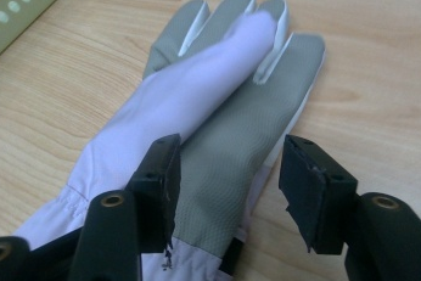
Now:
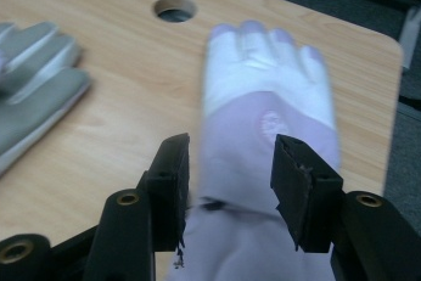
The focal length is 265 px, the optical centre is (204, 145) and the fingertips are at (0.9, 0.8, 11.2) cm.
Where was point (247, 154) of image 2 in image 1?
out of view
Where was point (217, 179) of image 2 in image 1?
out of view
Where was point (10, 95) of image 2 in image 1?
[254, 73]
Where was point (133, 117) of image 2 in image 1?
[394, 84]
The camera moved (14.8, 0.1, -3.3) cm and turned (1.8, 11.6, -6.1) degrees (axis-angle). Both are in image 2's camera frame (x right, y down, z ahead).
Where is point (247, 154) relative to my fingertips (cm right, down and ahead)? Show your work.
Match in image 1: out of view, so can't triangulate
Estimated depth ≈ 16.9 cm
Right of the camera = (x - centre x) * depth / focal length = (247 - 204) * 16.9 / 265 = 2.7 cm
Down from the camera = (y - centre y) * depth / focal length = (154 - 145) * 16.9 / 265 = 0.6 cm
From the fingertips = (right, down, depth) - fingertips = (2.7, 0.6, 16.9) - (0.9, 0.8, 11.2) = (1.8, -0.2, 5.7) cm
Between the fingers? no
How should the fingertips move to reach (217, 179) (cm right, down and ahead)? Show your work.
Match in image 1: out of view, so can't triangulate
Estimated depth ≈ 15.7 cm
Right of the camera = (x - centre x) * depth / focal length = (217 - 204) * 15.7 / 265 = 0.8 cm
Down from the camera = (y - centre y) * depth / focal length = (179 - 145) * 15.7 / 265 = 2.0 cm
From the fingertips = (right, down, depth) - fingertips = (0.8, 2.0, 15.7) - (0.9, 0.8, 11.2) = (-0.1, 1.2, 4.5) cm
Between the fingers? no
